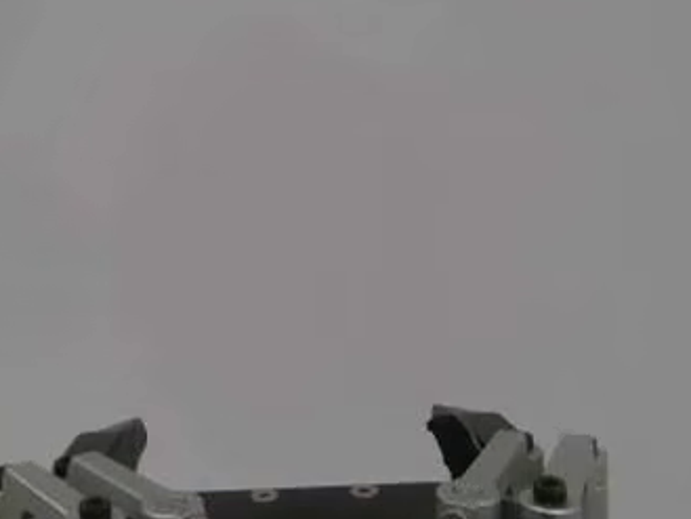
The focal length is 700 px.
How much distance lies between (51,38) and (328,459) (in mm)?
281

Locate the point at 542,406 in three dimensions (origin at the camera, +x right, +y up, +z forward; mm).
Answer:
(95, -72, 356)

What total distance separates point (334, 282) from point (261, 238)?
1.79 inches

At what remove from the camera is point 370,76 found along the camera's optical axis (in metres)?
0.346

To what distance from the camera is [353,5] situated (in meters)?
0.342

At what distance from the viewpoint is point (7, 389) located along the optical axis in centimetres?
41.6

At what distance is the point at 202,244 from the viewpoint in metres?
0.376

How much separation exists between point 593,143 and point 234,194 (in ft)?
0.576

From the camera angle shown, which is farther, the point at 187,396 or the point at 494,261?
the point at 187,396

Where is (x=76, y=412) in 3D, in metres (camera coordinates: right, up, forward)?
(-0.165, -0.094, 0.408)

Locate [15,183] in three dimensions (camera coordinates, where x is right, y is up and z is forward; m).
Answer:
(-0.196, 0.045, 0.393)

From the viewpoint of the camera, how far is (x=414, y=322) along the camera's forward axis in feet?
1.183

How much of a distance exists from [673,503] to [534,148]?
18.2cm

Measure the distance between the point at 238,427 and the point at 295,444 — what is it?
34mm

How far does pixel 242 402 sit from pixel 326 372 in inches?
2.06

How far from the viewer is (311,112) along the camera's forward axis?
0.354m

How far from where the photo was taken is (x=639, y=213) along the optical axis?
0.334 m

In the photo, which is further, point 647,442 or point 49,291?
point 49,291

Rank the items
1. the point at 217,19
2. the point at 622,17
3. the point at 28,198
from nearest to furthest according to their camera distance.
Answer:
the point at 622,17
the point at 217,19
the point at 28,198

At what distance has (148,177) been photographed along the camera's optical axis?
0.376 m

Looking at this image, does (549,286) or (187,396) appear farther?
(187,396)

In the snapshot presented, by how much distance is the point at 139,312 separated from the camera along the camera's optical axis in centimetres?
38.9

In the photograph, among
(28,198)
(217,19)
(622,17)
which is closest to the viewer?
(622,17)
